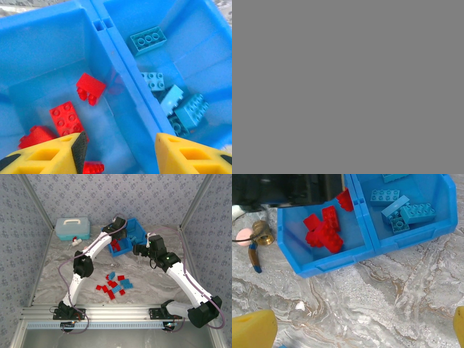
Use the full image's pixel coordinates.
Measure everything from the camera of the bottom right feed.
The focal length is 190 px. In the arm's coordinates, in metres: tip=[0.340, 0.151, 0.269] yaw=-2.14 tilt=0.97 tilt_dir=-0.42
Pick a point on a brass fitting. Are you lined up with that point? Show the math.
Brass fitting: at (262, 234)
Going straight down, the gripper lands at: (398, 340)
Error right in the picture ~ -0.288 m
Error up in the picture ~ 0.227 m
Picture right, in the arm's axes = (cos(yaw), sin(yaw)) = (cos(-2.14), sin(-2.14)) = (-0.539, -0.842)
Picture up, in the arm's axes = (-sin(yaw), cos(yaw)) = (0.842, -0.539)
Move = error right * picture right + error up * picture up = -0.288 * (-0.539, -0.842) + 0.227 * (0.842, -0.539) = (0.346, 0.120) m
New position = tip + move = (0.340, 0.151) + (0.346, 0.120) = (0.686, 0.271) m
Length of the move = sqrt(0.346**2 + 0.120**2) = 0.366 m
Lined up (within 0.02 m)? 0.366 >= 0.02, so no
